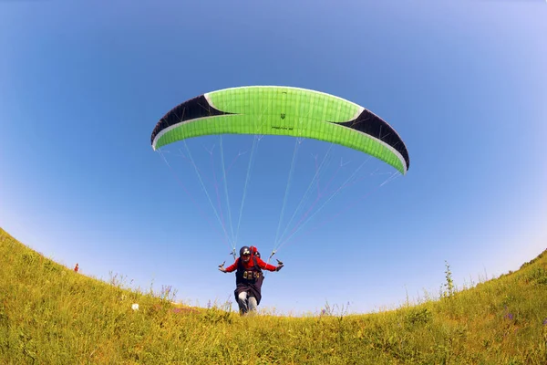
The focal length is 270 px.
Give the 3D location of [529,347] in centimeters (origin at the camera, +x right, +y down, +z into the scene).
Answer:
(337, 217, 360)

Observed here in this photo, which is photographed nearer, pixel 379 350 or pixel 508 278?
pixel 379 350

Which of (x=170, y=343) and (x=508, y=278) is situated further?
(x=508, y=278)

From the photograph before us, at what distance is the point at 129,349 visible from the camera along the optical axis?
3.42 meters

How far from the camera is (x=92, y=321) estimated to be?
3904mm

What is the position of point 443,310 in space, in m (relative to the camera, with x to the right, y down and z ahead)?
(3.65, 2.75, 5.87)

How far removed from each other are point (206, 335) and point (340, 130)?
1022 cm

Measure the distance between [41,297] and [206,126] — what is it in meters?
9.48

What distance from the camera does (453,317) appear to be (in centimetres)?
550

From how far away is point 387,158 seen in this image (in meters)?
13.4

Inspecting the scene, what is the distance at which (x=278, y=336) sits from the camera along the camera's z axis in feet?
14.6

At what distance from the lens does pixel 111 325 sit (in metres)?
3.85

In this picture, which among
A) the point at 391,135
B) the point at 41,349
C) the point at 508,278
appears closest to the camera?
the point at 41,349

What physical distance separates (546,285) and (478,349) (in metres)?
4.11

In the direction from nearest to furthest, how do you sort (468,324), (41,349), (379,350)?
1. (41,349)
2. (379,350)
3. (468,324)

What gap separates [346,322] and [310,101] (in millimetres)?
8852

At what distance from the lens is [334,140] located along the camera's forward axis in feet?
41.6

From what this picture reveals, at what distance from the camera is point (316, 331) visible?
461 centimetres

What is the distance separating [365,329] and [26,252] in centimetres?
761

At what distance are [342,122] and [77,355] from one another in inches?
446

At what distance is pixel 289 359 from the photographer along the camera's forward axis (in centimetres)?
379

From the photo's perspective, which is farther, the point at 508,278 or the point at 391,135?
the point at 391,135

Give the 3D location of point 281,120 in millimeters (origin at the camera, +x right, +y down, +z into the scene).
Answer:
(344, -2732, 12125)
